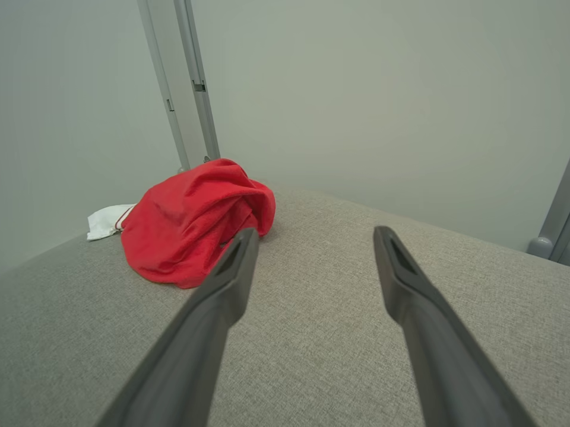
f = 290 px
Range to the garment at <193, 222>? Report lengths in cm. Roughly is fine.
29 cm
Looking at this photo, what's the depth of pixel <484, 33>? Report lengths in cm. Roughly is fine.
43 cm
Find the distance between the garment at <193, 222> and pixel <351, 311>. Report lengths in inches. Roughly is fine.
7 in
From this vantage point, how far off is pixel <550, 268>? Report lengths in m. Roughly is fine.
0.28 m
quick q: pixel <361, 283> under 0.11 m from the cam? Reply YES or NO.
NO
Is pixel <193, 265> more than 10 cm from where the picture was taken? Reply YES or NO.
YES
